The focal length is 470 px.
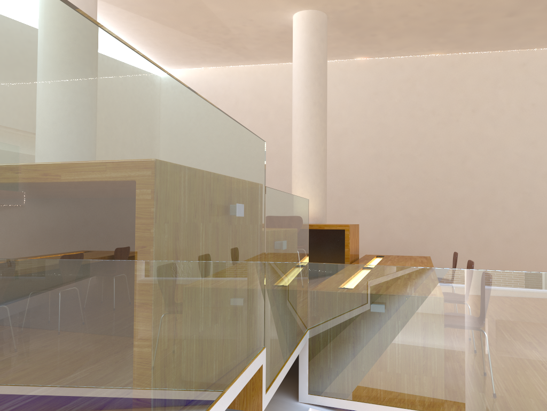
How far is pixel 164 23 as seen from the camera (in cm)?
619

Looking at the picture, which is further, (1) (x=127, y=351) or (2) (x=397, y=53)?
(2) (x=397, y=53)

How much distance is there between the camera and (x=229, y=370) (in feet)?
4.43

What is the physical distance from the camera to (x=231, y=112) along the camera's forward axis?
782 centimetres

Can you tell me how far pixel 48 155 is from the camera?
605mm

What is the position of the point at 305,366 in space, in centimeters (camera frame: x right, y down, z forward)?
(19, 95, 279)

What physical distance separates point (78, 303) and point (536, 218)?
22.8ft

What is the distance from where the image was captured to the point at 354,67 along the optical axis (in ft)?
23.8

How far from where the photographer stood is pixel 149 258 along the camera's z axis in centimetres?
87

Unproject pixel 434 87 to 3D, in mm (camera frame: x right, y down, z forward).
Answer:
(2345, -1715, 6897)

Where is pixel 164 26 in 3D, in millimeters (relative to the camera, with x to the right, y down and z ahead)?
(-1439, -2365, 6271)

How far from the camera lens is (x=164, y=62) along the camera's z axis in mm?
7812

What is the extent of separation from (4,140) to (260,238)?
1210 millimetres

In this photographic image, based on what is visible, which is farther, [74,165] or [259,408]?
[259,408]

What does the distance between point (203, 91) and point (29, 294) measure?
774cm

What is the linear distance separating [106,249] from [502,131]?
691 centimetres

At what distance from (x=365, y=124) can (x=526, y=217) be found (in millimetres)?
2577

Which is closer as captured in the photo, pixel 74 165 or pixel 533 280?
pixel 74 165

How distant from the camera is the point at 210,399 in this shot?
1.19 metres

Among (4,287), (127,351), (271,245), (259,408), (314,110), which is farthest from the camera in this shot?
(314,110)

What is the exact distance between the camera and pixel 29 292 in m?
0.57

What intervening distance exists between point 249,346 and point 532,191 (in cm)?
615

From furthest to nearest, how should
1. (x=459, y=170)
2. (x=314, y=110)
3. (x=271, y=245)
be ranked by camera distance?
(x=459, y=170)
(x=314, y=110)
(x=271, y=245)
